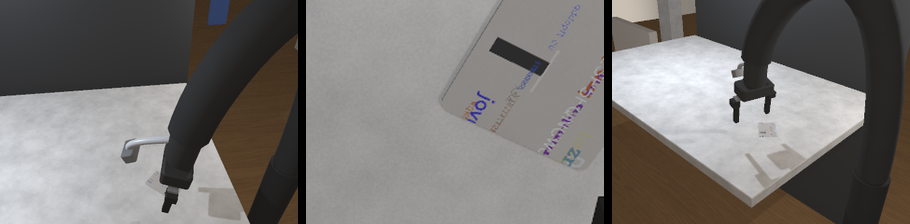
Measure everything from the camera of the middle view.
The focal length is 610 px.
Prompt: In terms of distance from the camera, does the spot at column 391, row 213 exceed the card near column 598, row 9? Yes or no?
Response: Yes.

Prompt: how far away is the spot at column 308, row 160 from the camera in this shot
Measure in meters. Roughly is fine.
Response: In this image, the depth of the spot at column 308, row 160 is roughly 0.19 m.

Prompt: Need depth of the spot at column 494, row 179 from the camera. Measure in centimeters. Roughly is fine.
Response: From the lens, the spot at column 494, row 179 is about 20 cm away.

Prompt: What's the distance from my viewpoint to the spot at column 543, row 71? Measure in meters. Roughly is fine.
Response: Measured from the camera, the spot at column 543, row 71 is 0.18 m away.

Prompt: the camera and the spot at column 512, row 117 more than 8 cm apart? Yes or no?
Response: Yes.

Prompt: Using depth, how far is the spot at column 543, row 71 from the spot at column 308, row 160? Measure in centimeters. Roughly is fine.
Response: The vector from the spot at column 543, row 71 to the spot at column 308, row 160 has a length of 8 cm.

